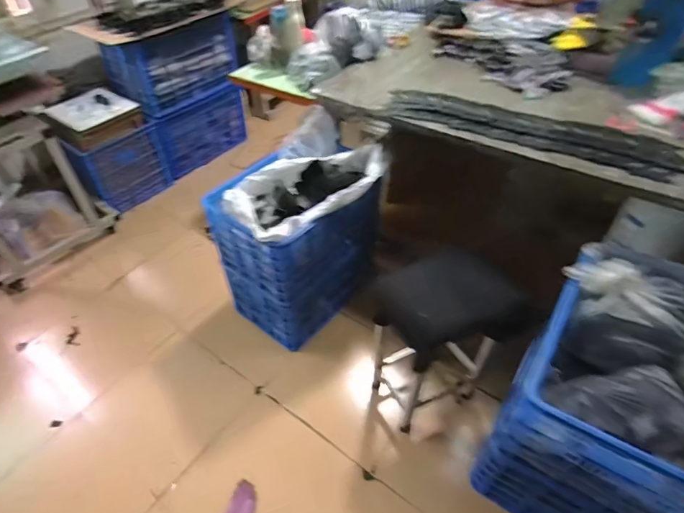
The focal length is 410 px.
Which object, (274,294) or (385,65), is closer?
(274,294)

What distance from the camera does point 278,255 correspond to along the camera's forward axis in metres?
1.30

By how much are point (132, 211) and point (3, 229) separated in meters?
0.63

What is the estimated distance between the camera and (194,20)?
226.1 cm

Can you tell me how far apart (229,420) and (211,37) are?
6.858 feet

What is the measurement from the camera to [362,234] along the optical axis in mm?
1620

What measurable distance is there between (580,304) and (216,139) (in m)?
2.30

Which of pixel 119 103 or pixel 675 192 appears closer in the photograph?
pixel 675 192

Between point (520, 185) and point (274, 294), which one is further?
point (520, 185)

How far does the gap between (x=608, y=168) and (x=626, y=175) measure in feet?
0.15

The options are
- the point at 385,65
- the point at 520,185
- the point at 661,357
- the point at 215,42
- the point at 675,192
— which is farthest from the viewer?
the point at 215,42

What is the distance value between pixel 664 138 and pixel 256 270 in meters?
1.26

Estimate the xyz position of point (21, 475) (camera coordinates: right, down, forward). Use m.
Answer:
(-1.150, 0.784, 1.276)

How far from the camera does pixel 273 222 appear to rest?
4.385ft

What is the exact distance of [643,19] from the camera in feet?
4.56

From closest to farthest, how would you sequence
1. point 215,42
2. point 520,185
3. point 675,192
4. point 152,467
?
point 675,192
point 152,467
point 520,185
point 215,42

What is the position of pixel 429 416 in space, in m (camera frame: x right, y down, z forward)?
(0.302, 0.577, 1.476)

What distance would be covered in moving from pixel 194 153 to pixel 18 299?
1.34m

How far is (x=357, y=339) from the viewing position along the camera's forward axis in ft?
5.73

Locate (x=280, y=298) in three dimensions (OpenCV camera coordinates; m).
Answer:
(-0.229, 0.157, 1.455)

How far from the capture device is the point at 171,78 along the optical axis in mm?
2237

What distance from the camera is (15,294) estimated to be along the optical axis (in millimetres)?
1782

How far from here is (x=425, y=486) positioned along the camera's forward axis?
1328 millimetres
